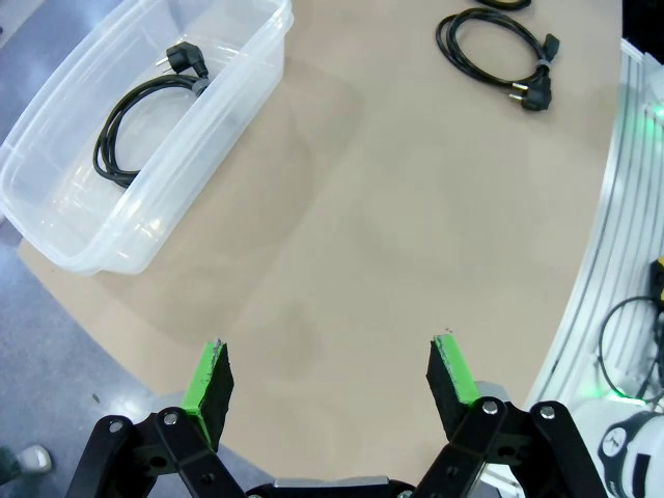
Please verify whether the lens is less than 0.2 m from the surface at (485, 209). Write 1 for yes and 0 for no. 0
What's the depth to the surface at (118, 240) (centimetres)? ~26.3 cm.
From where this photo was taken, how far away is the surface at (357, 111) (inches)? ~15.7 in.
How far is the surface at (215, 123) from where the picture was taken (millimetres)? ~314 mm.
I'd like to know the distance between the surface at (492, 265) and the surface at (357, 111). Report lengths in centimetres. ~22.0 cm.
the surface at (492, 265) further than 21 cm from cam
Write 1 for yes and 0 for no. 1
